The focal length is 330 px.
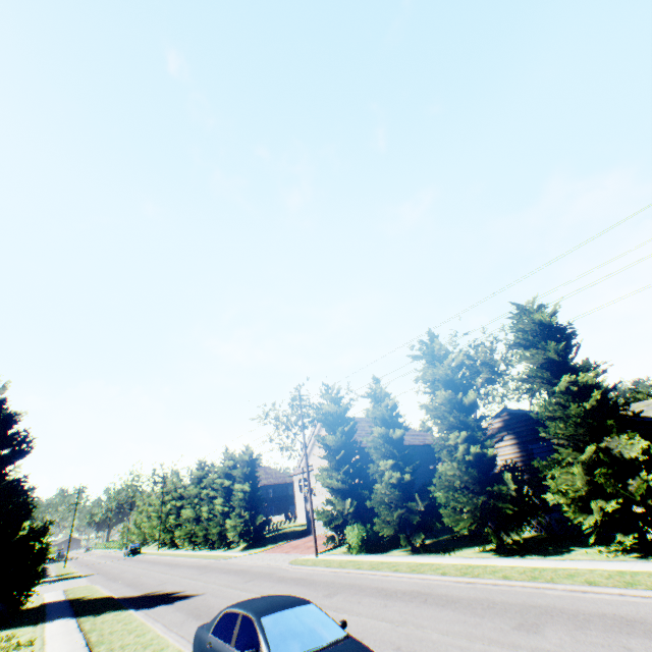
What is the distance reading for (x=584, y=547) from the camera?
556 inches

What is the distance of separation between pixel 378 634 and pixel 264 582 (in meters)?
11.4

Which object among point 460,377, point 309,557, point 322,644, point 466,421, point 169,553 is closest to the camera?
point 322,644

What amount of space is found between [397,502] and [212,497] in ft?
111

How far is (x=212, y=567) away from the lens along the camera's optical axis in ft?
84.8

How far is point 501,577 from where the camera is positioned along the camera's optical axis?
37.9 ft

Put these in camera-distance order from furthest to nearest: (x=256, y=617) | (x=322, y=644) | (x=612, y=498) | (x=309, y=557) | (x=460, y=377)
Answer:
1. (x=309, y=557)
2. (x=460, y=377)
3. (x=612, y=498)
4. (x=256, y=617)
5. (x=322, y=644)

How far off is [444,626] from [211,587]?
15415 mm

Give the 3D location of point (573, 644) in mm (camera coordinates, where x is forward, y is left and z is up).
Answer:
(6766, -5127, -6607)

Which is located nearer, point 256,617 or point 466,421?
point 256,617

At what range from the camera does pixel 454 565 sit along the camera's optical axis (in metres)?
14.1

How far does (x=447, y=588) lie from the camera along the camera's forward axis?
11.7 metres

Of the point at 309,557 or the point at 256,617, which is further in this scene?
the point at 309,557

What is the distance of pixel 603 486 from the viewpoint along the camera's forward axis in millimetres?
11609

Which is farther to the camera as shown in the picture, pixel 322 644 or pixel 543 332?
pixel 543 332

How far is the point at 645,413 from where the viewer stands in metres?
23.9

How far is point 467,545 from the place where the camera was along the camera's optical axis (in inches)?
723

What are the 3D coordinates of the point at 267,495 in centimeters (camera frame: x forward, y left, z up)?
(6950, 1249, -3616)

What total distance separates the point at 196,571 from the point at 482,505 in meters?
22.7

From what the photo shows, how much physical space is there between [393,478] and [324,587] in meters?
7.22

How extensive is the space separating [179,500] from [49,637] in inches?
1880

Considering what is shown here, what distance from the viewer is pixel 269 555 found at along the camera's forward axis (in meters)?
27.4

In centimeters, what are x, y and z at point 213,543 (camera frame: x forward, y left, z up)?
(4228, 1460, -2821)
